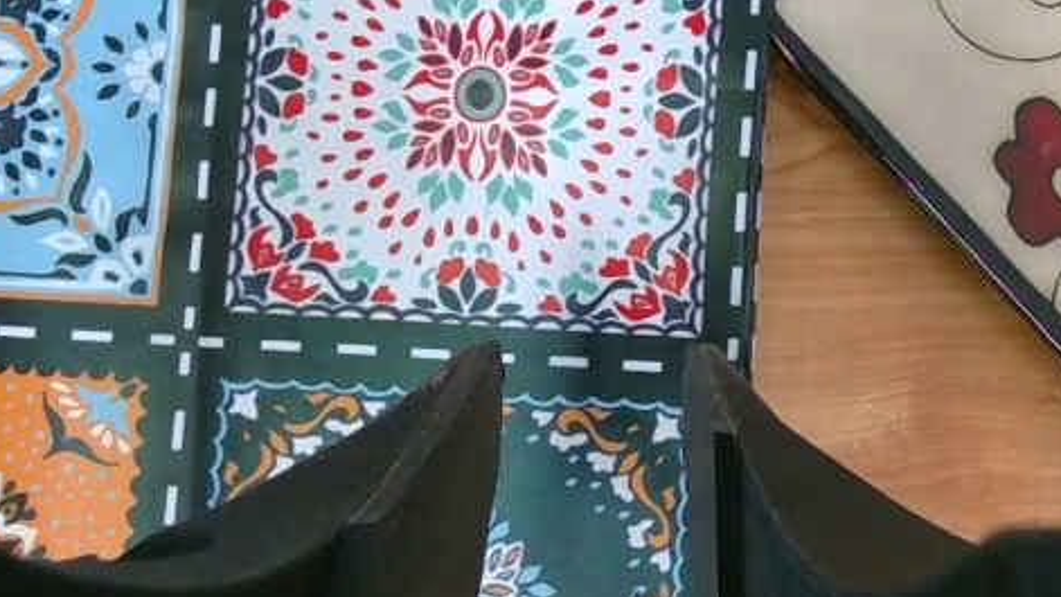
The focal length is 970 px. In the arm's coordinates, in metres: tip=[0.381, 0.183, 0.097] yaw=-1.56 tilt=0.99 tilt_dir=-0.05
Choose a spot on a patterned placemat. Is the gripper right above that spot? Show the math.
Patterned placemat: pixel (221, 34)
Where the gripper would land: (575, 368)
Offset right in the picture ≈ -0.079 m
Offset up in the picture ≈ 0.073 m
Picture right, in the arm's axes = (cos(yaw), sin(yaw)) = (cos(-1.56), sin(-1.56)) = (0.011, -1.000)
Picture up, in the arm's axes = (-sin(yaw), cos(yaw)) = (1.000, 0.011)
Move = offset right × picture right + offset up × picture up = -0.079 × (0.011, -1.000) + 0.073 × (1.000, 0.011) = (0.072, 0.080) m
Target = tip + move = (0.381, 0.183) + (0.072, 0.080) = (0.453, 0.263) m
Length of the move = √(0.072² + 0.080²) = 0.108 m
Lined up (within 0.02 m)? 0.108 ≥ 0.02, so no
